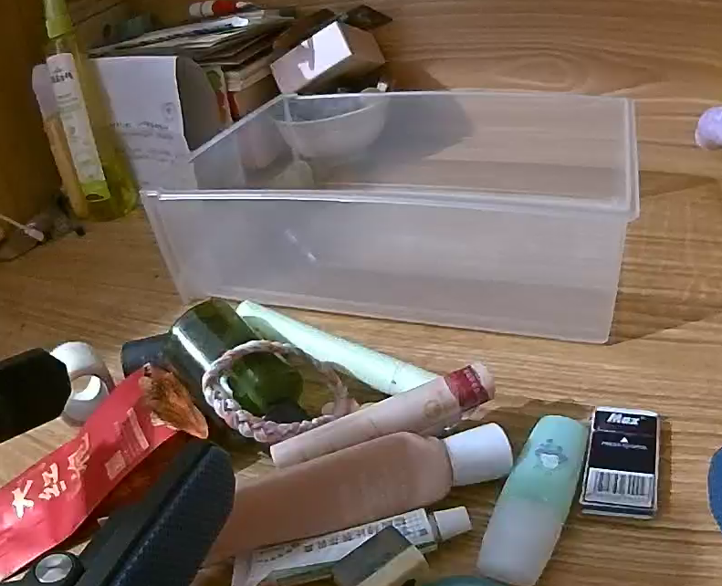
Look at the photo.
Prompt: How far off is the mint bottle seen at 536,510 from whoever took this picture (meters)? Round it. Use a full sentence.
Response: The camera is separated from the mint bottle seen at 536,510 by 0.18 m.

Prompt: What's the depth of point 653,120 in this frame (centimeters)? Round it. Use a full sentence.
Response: Point 653,120 sits 42 cm from the camera.

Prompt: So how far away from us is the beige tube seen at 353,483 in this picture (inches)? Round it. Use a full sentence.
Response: The camera sees the beige tube seen at 353,483 at a depth of 7 in.

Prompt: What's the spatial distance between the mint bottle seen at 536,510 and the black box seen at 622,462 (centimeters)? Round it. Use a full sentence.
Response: The mint bottle seen at 536,510 and the black box seen at 622,462 sit about 4 cm from each other.

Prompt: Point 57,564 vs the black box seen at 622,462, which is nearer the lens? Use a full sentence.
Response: Of point 57,564 and the black box seen at 622,462, the one in front from the camera's view is point 57,564.

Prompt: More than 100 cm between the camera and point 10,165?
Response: No

